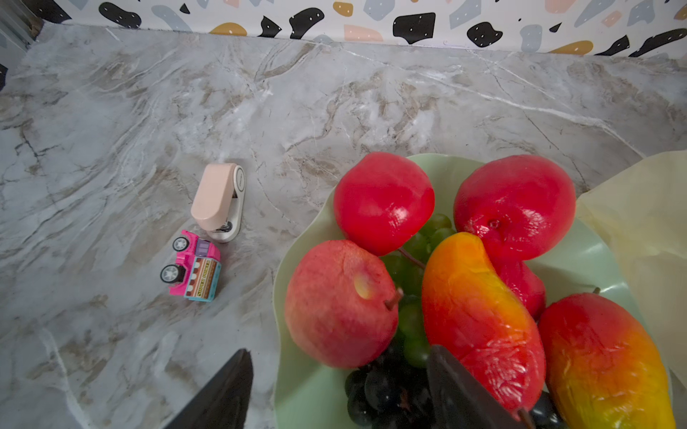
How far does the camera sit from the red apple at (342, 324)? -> ~11.1 cm
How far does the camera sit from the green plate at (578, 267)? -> ~16.3 cm
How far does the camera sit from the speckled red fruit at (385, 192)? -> ~12.5 cm
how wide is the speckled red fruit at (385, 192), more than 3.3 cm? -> yes
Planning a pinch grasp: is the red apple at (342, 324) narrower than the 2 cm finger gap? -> no
